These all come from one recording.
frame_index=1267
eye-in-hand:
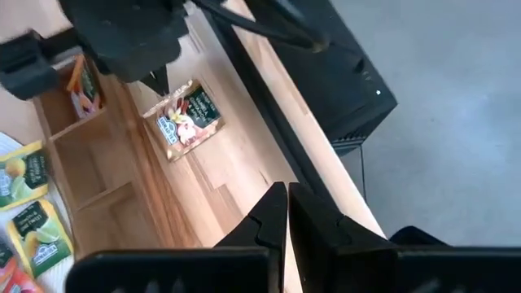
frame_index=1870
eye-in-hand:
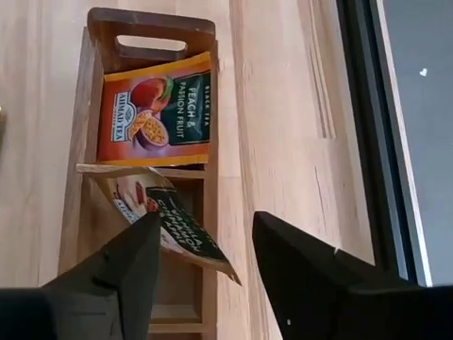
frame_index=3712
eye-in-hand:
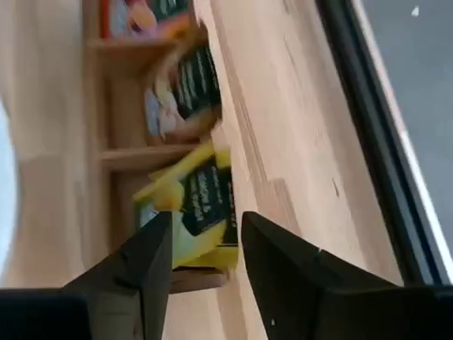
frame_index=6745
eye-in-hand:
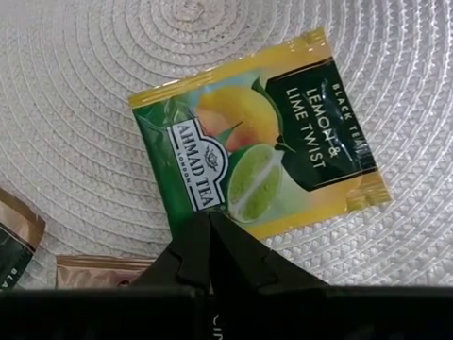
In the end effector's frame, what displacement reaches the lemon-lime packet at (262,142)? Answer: right: 17 mm / up: 28 mm / forward: 5 mm
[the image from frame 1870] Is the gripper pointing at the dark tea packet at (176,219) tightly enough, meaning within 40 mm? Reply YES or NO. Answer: YES
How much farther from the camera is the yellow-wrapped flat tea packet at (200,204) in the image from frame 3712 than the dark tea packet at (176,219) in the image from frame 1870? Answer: 32 mm
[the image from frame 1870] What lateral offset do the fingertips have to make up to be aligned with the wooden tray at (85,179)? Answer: left: 62 mm
